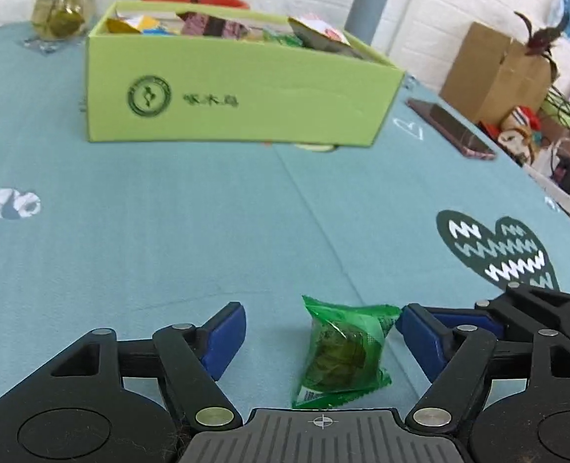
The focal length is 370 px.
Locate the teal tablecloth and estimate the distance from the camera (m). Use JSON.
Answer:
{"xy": [146, 234], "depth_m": 0.215}

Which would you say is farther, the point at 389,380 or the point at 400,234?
the point at 400,234

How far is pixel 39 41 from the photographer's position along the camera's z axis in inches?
16.56

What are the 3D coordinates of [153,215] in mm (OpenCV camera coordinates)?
(-85, -10, 227)

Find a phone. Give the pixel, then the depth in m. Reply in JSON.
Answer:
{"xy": [451, 127], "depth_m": 0.476}

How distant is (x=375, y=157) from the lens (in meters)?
0.358

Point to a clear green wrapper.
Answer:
(345, 350)

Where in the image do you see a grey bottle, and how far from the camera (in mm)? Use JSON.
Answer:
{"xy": [366, 6], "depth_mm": 553}

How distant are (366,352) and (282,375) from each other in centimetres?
4.5

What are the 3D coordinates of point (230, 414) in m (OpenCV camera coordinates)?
(-0.011, 0.035, 0.064)

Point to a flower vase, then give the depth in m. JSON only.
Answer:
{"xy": [62, 6], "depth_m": 0.406}

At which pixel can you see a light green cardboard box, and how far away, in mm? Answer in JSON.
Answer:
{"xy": [240, 85], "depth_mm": 276}

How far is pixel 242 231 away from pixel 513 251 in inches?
9.82

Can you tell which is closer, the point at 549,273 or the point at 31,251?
the point at 31,251

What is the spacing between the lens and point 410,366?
0.620 ft

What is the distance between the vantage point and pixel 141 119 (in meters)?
0.267

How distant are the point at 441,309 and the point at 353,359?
61 millimetres

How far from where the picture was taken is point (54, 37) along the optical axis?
1.396 ft

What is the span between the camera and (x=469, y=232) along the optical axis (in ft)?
0.992

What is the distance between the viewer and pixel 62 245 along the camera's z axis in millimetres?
191

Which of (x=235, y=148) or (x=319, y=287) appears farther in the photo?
(x=235, y=148)

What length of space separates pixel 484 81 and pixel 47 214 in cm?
90.9

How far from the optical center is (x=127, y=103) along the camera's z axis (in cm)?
25.3
